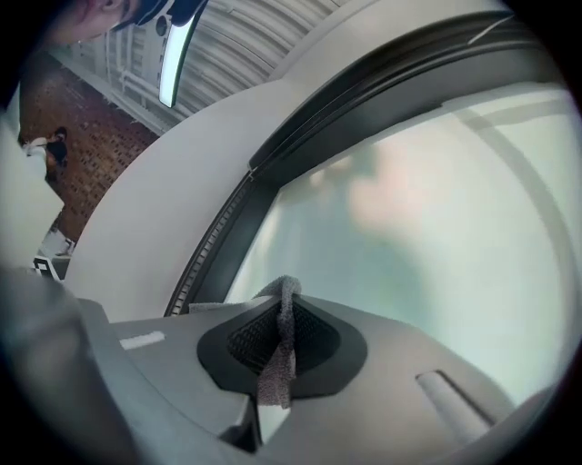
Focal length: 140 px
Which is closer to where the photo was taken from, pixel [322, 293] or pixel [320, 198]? Pixel [322, 293].
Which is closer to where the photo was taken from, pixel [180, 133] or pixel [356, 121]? Pixel [356, 121].
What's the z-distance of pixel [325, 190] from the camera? 21.0 cm.
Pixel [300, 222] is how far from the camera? 21.3 cm.
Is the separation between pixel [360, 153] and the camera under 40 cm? Yes.
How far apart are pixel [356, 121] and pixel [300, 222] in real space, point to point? 18.8 cm.
